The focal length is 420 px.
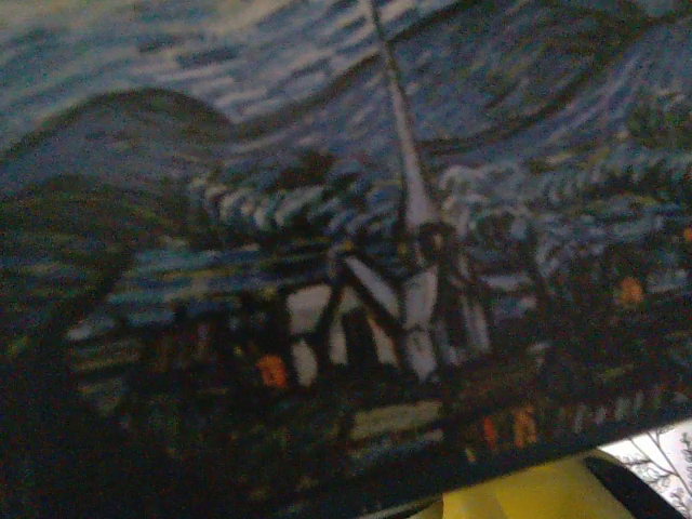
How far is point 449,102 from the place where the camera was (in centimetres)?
6.4

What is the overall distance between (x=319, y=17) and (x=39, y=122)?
0.044 meters

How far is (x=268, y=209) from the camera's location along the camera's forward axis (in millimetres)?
61

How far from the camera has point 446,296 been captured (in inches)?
2.40

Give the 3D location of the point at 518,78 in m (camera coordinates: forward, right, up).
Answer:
(0.065, 0.026, 0.028)

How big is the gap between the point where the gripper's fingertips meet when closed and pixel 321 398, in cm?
3.9

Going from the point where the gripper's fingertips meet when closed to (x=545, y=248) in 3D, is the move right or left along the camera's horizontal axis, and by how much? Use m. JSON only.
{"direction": "right", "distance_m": 0.028}

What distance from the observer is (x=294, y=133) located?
63mm

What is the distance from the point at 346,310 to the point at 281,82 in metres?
0.035

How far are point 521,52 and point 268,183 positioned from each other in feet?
0.146

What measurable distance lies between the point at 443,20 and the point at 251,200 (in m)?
0.041

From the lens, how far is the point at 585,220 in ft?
0.209

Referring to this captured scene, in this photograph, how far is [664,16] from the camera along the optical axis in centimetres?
6.8

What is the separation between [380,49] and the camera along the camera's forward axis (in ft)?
0.211

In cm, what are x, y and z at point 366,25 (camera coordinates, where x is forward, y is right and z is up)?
(6.5, 0.3, 3.6)

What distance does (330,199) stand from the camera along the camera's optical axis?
0.062 meters

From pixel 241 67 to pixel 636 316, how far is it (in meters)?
0.070

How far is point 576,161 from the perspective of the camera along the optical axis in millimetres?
64

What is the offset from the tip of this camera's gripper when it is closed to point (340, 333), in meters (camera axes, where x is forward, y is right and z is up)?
(-0.034, -0.003, 0.024)

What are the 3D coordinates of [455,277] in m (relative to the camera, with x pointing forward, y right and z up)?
(0.061, 0.015, -0.003)
